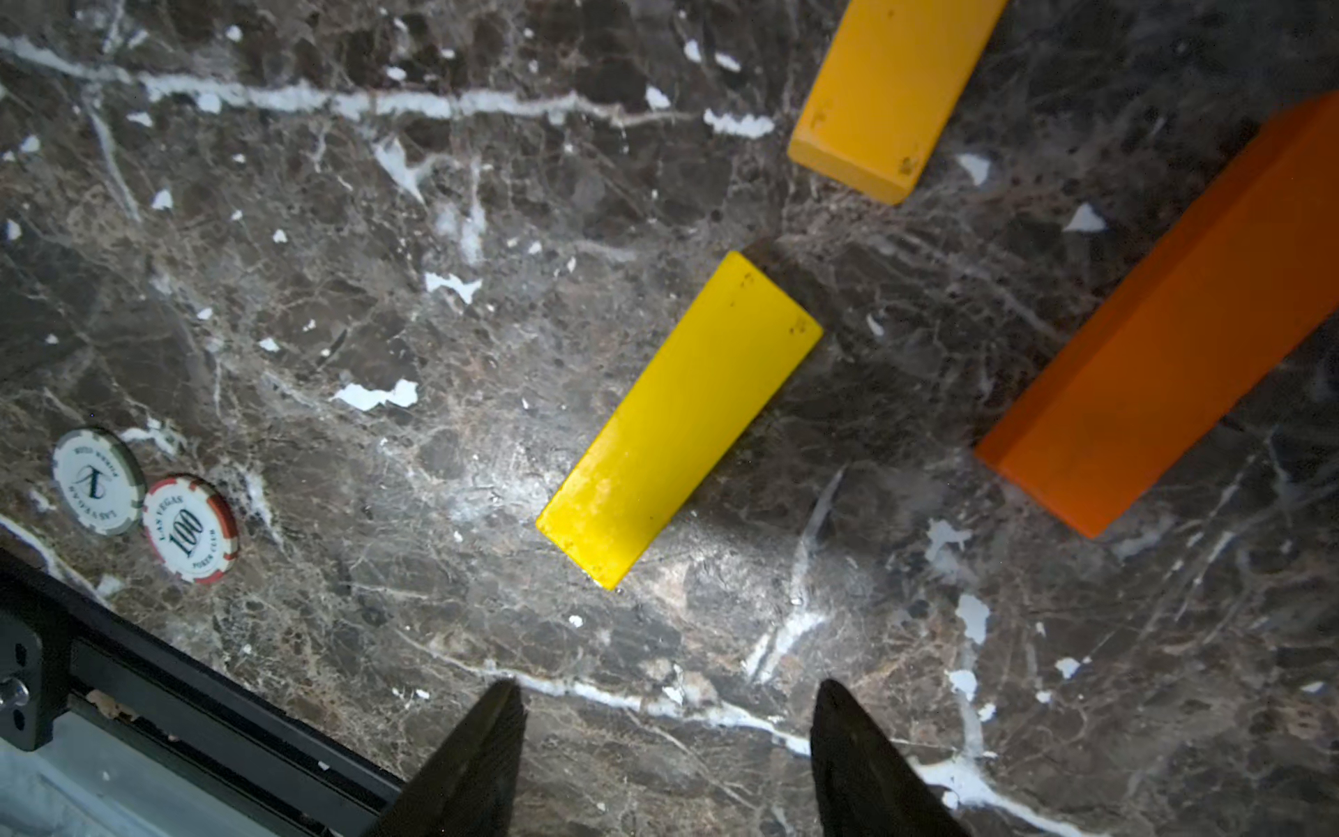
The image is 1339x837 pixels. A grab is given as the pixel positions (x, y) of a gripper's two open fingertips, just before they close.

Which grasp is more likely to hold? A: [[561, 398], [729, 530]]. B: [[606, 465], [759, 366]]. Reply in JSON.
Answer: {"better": "A", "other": "too_narrow"}

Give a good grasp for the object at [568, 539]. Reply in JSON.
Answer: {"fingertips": [[602, 366], [742, 488]]}

